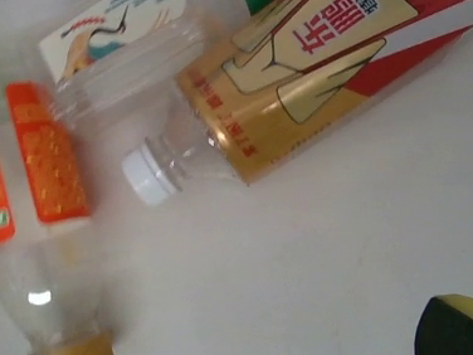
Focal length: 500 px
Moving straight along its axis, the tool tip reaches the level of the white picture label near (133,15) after 17.4 centimeters.
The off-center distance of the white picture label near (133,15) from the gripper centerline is 2.0 centimeters left.
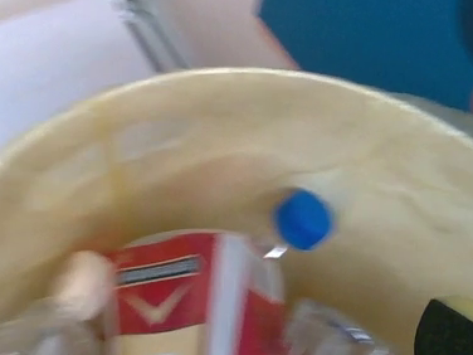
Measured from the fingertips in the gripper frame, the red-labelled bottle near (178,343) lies 0.1 centimeters right, 7.5 centimeters down and 5.9 centimeters forward.
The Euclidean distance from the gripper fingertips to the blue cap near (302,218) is 18.8 centimeters.
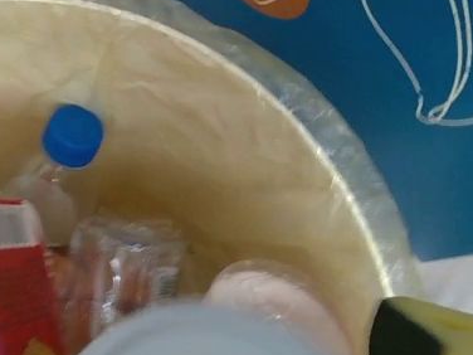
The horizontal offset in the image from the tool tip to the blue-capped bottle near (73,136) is 5.1 centimeters left.
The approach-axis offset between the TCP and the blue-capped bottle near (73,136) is 15.7 centimeters.
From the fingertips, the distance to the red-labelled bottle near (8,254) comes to 11.6 centimeters.
